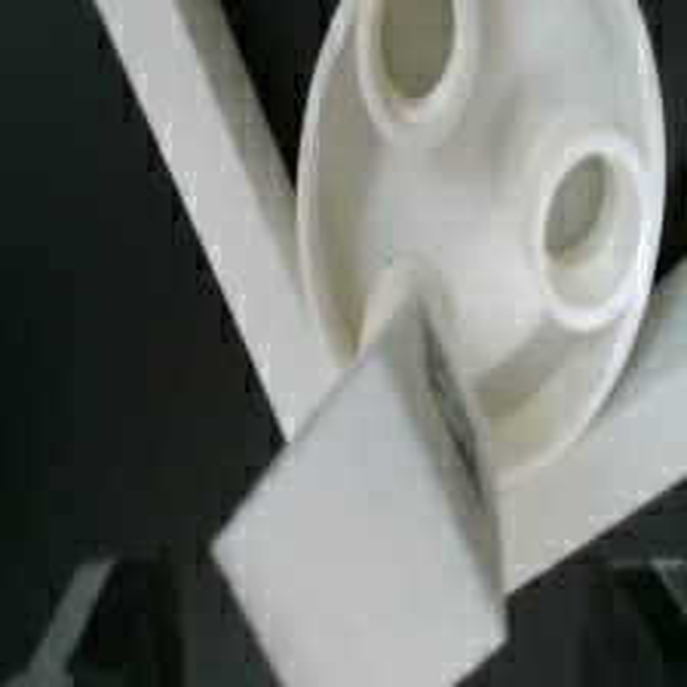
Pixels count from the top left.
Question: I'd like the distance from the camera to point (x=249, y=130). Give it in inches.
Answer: 6.1 inches

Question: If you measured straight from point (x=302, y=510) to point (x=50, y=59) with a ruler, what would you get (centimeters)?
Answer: 15.5 centimeters

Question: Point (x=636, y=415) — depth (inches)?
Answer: 5.7 inches

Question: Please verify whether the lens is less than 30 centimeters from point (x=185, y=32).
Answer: yes

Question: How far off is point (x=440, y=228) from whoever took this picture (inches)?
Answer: 6.4 inches

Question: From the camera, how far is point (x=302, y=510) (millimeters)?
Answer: 81 millimeters

